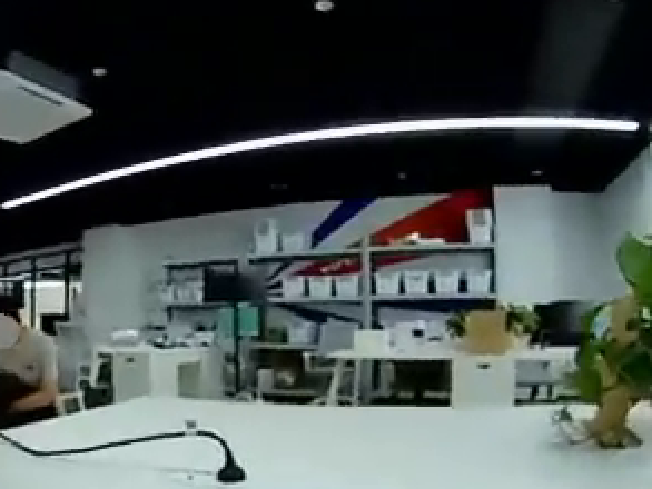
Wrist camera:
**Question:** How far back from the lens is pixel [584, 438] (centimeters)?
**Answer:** 64.6cm or so.

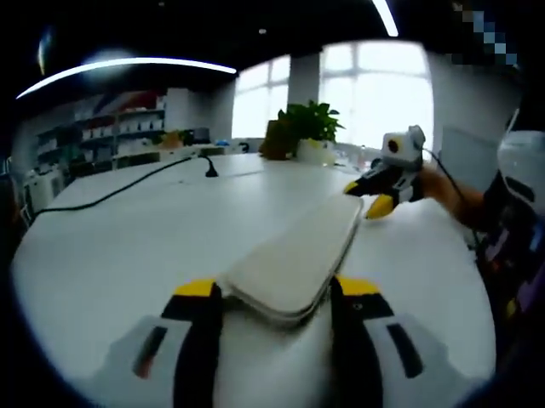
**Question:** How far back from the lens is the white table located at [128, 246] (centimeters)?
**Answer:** 13.7cm or so.

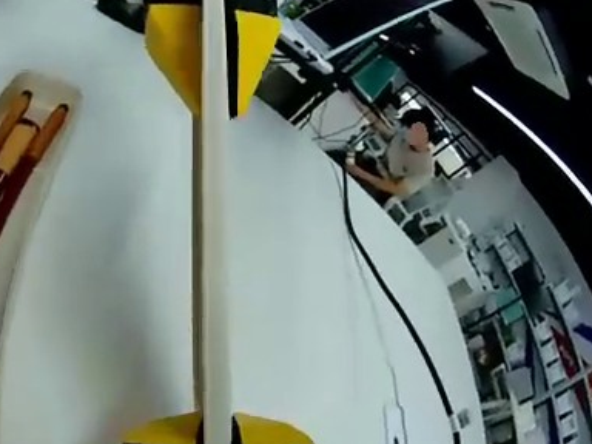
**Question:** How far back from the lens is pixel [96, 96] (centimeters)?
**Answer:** 21.5cm or so.

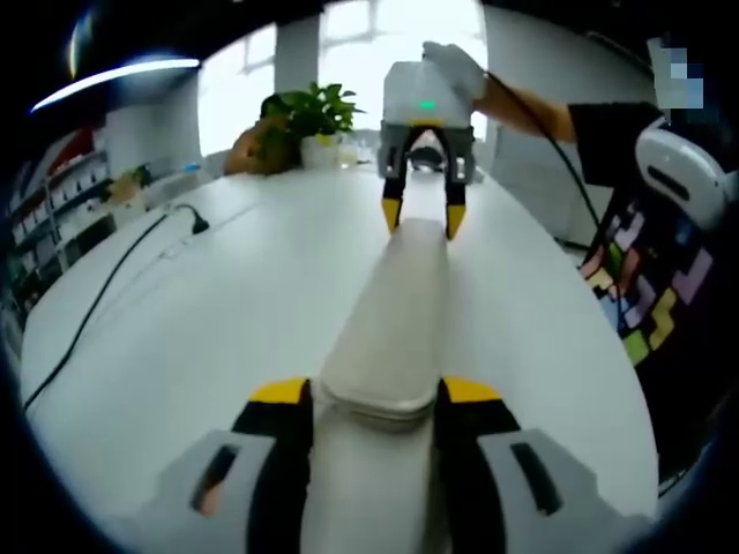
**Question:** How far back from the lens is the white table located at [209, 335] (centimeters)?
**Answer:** 15.6cm or so.

